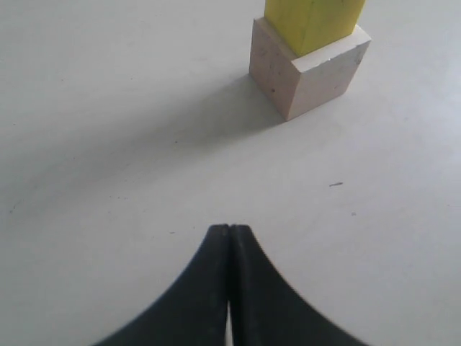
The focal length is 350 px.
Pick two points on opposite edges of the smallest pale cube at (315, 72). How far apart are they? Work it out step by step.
True size ≈ 10.8 cm
Edges: (250, 67), (353, 75)
Apparent size = sqrt((353 - 250)^2 + (75 - 67)^2) = 103 px
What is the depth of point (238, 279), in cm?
8.8
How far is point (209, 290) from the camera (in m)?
0.078
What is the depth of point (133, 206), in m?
0.333
